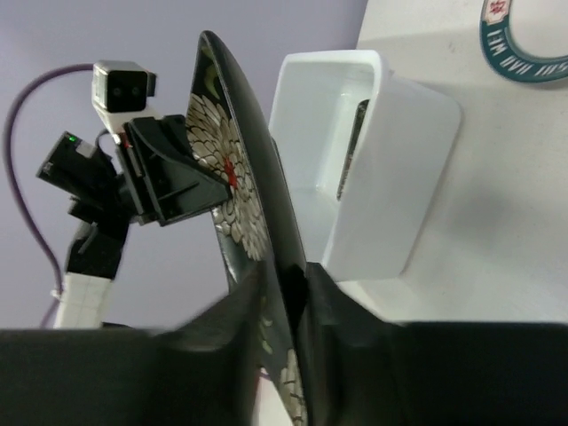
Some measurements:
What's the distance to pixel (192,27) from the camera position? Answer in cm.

67.4 cm.

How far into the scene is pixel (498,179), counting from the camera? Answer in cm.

37.4 cm.

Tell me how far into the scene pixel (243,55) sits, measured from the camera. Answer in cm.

71.8 cm.

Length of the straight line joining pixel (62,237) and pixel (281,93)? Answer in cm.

54.9 cm.

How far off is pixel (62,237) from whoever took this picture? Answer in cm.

72.7 cm.

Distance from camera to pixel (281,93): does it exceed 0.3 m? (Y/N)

Y.

